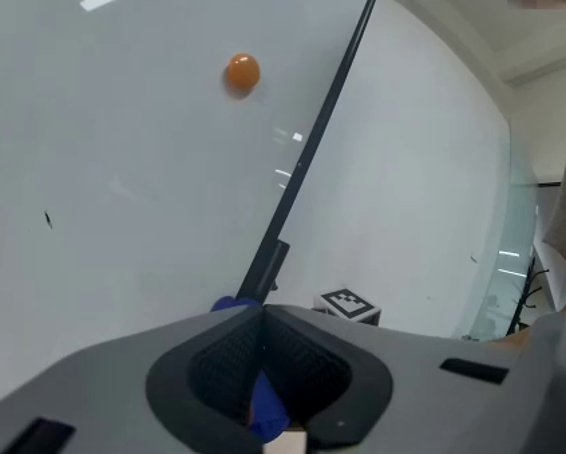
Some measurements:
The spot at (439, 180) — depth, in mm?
Maybe 761 mm.
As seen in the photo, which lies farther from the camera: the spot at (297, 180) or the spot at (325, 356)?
The spot at (297, 180) is the farther one.
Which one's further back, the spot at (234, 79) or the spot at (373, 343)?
The spot at (234, 79) is the more distant one.
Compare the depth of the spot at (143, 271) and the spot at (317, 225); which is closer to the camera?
I'd say the spot at (143, 271).
